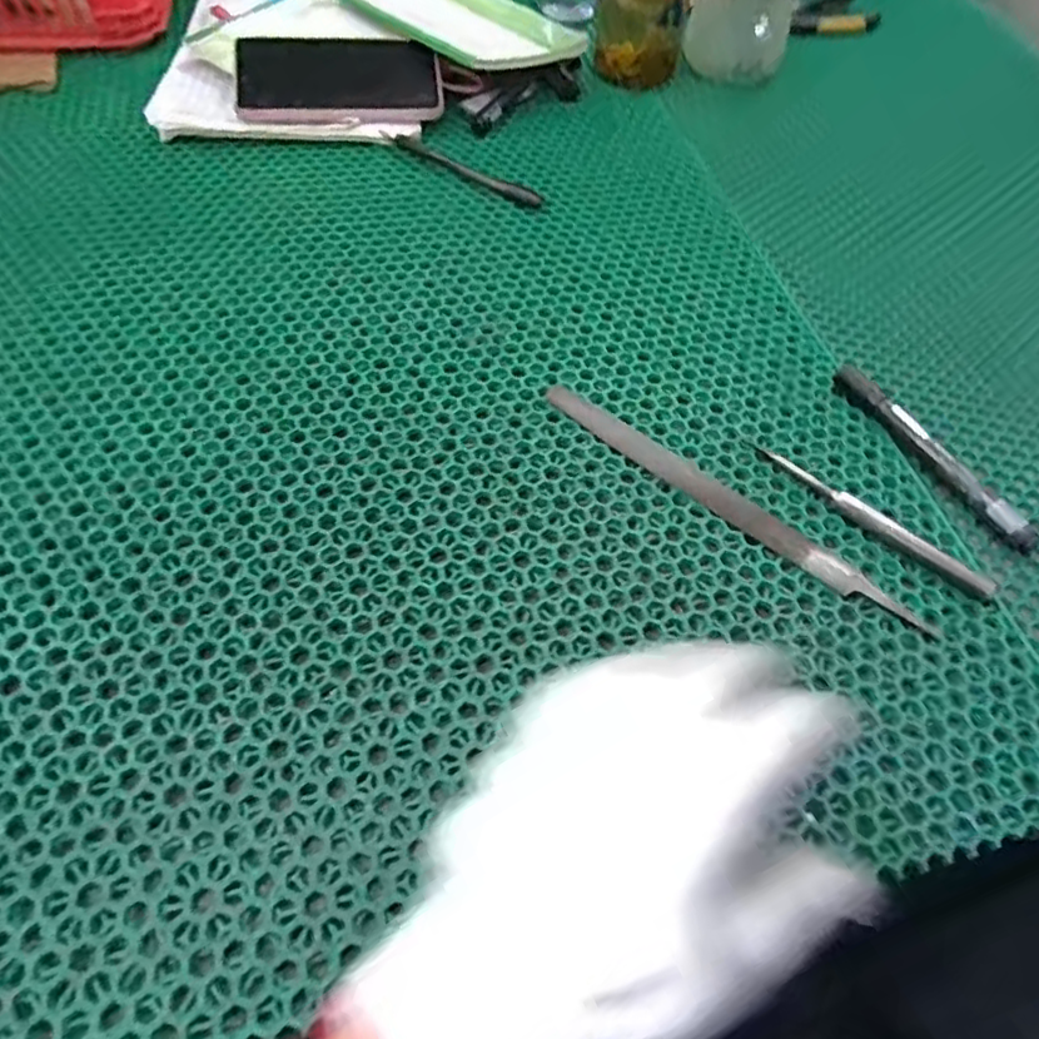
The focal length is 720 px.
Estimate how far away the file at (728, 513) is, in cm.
40.0
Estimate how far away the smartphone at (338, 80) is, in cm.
59.5
